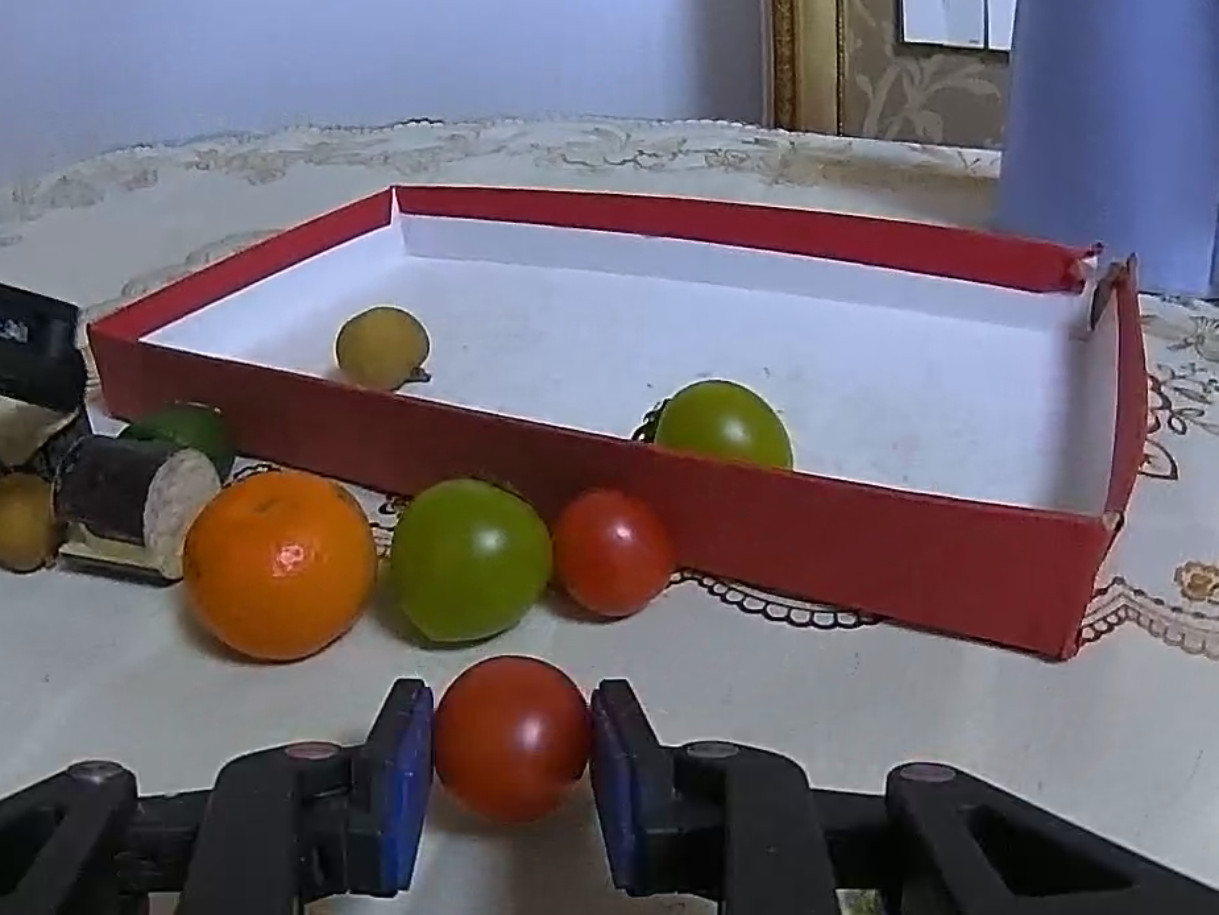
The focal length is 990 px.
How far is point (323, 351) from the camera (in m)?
0.37
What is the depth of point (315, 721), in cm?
19.6
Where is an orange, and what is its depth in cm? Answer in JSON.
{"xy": [282, 550], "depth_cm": 20.4}
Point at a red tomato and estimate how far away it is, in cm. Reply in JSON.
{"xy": [612, 550], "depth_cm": 20.5}
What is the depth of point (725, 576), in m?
0.22
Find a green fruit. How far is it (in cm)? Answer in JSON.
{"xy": [472, 545], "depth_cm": 20.2}
